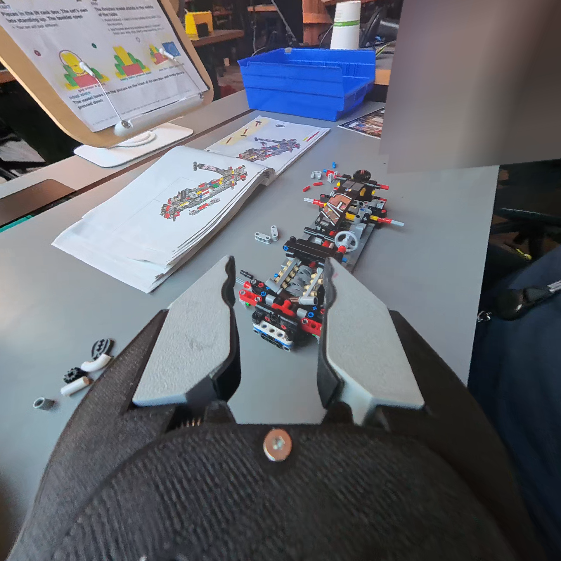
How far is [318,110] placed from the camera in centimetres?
56.8

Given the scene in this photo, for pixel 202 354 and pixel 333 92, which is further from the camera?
pixel 333 92

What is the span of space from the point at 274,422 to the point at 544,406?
204 mm

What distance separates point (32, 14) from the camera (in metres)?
0.32

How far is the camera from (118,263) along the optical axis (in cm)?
28.5

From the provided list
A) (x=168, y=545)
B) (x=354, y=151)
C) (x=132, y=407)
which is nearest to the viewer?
(x=168, y=545)

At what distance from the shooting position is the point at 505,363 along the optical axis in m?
0.21

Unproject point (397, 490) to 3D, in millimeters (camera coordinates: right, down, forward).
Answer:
(22, 39, 44)

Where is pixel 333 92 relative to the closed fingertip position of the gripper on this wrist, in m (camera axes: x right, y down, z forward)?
(0.118, -0.403, 0.372)

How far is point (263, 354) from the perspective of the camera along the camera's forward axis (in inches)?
8.17

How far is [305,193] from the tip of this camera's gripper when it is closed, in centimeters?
25.6

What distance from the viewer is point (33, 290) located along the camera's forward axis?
266 mm

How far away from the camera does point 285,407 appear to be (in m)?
0.18

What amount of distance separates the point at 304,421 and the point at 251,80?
2.486ft

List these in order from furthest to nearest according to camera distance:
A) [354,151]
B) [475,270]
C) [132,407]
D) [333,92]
[333,92] → [354,151] → [475,270] → [132,407]

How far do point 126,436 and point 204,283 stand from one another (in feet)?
0.20

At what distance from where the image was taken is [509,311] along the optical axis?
225 millimetres

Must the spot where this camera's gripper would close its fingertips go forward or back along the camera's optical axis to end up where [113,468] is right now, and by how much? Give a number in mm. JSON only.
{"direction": "back", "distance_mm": 103}

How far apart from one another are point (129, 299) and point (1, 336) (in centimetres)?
11.9

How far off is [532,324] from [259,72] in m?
0.71

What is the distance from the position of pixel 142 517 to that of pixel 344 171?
1.504ft

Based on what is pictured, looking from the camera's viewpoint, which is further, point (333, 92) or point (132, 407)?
point (333, 92)

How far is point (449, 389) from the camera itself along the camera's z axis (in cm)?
6.4

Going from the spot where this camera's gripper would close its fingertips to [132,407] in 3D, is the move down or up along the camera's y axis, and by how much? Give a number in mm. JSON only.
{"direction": "down", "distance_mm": 48}

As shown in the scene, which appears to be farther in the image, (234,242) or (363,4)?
(363,4)

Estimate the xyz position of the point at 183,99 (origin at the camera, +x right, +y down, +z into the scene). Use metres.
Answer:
(-0.190, -0.357, 0.464)

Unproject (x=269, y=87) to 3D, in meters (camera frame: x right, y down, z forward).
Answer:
(-0.027, -0.485, 0.592)
